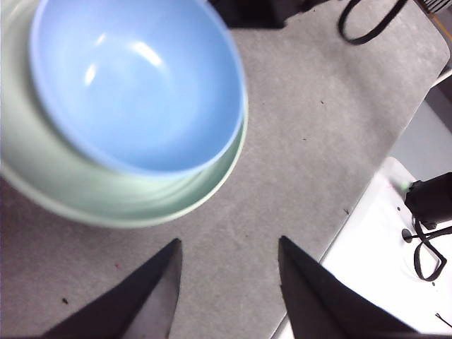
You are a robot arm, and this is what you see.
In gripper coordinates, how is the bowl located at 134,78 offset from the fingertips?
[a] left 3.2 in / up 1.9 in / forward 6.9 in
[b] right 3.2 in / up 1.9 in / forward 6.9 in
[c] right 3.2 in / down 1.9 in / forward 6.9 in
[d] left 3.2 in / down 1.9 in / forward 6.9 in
a
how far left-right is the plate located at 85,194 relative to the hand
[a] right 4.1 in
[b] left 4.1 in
b
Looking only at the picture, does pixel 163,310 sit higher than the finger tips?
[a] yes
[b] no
b
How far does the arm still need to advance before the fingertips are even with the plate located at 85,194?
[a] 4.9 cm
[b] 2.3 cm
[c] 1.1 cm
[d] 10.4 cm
d
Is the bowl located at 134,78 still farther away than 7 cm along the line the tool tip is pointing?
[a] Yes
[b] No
a
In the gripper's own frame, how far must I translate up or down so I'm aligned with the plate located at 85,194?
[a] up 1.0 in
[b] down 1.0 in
b
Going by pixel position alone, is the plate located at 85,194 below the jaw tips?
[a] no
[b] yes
a
